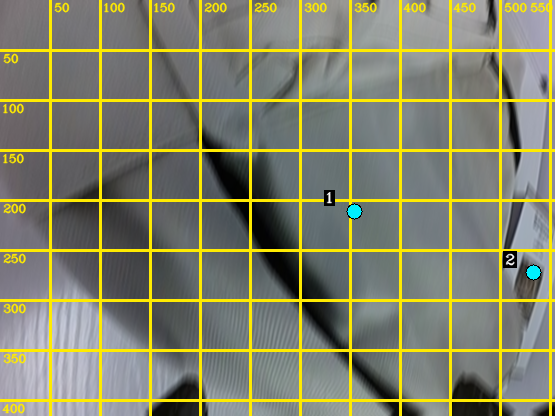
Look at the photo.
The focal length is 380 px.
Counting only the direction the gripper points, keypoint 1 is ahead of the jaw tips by 8.0 centimetres.
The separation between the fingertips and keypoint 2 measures 43.1 centimetres.
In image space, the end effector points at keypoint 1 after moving up.
